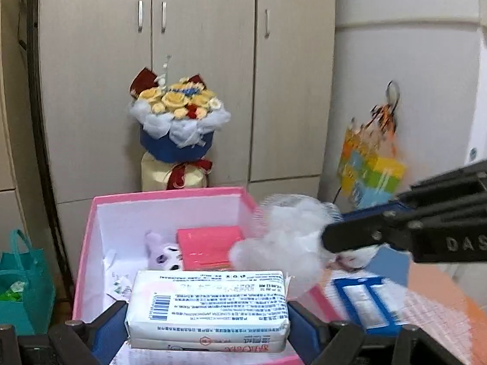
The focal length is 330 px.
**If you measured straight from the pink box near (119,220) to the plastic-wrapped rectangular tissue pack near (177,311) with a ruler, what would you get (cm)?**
Approximately 32.1 cm.

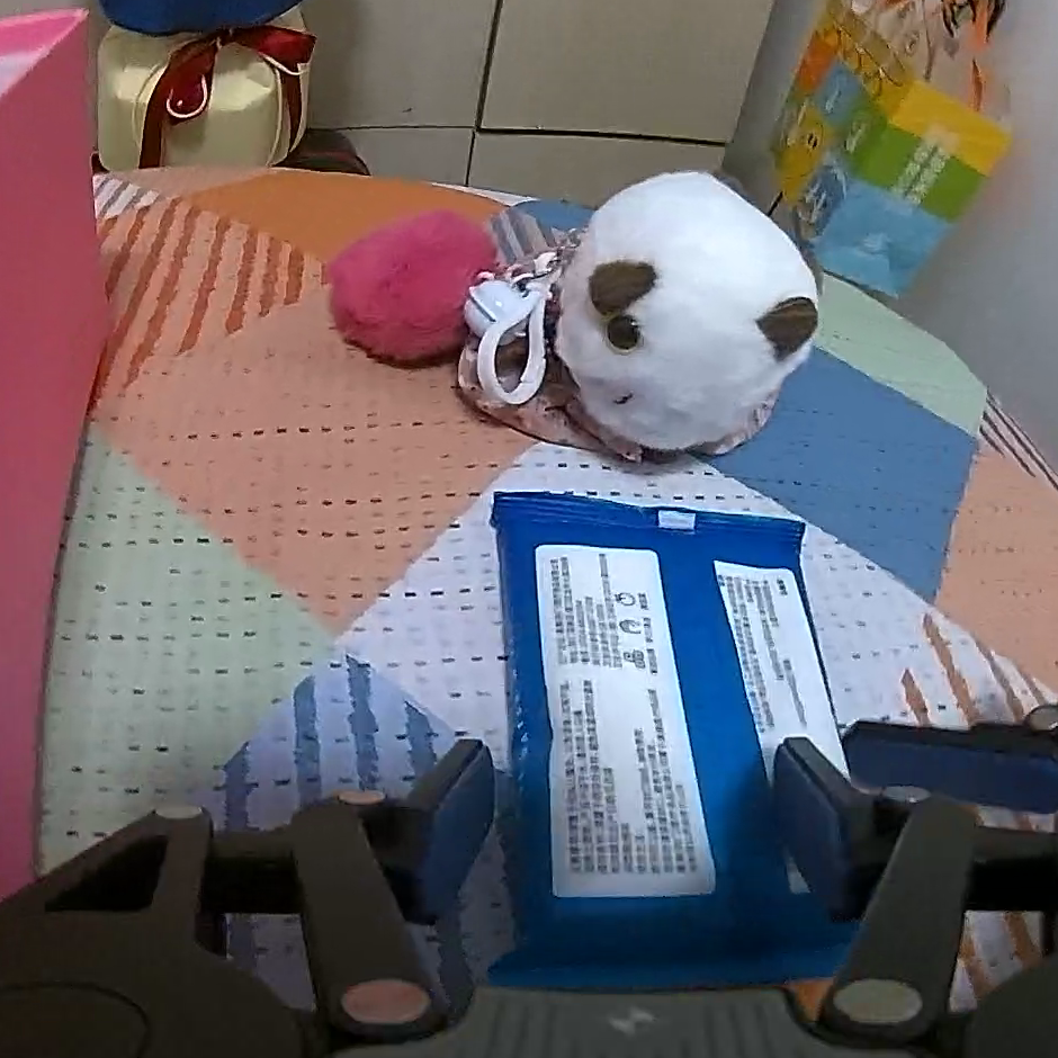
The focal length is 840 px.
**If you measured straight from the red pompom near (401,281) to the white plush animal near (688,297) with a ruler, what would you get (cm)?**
Approximately 10.1 cm.

